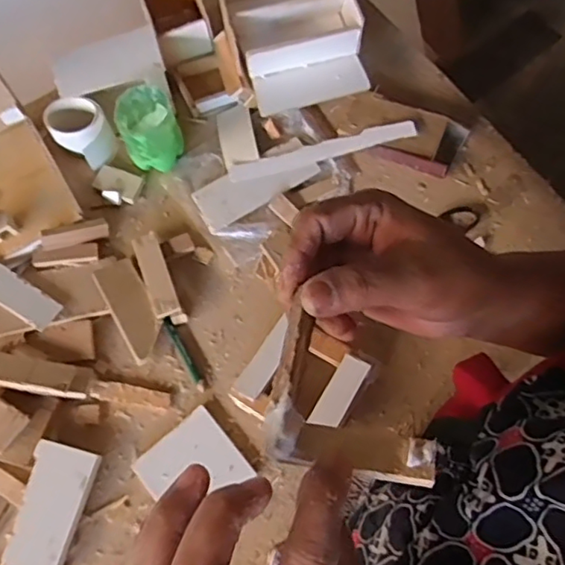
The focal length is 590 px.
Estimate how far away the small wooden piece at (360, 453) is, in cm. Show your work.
Opposite edges: (296, 439), (435, 465)
Physical size ≈ 5.8 cm
Size in the image = √((435 - 296)² + (465 - 439)²) = 141 px
Depth = focal length × physical size / size in the image = 590 × 5.8 / 141 = 24.3 cm
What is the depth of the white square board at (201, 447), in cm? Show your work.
Opposite edges: (152, 499), (229, 438)
Physical size ≈ 8.6 cm
Size in the image = √((229 - 152)² + (499 - 438)²) = 98 px
Depth = focal length × physical size / size in the image = 590 × 8.6 / 98 = 51.8 cm
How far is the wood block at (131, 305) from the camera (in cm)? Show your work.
Opposite edges: (106, 264), (151, 353)
Physical size ≈ 9.3 cm
Size in the image = √((151 - 106)² + (353 - 264)²) = 100 px
Depth = focal length × physical size / size in the image = 590 × 9.3 / 100 = 54.9 cm
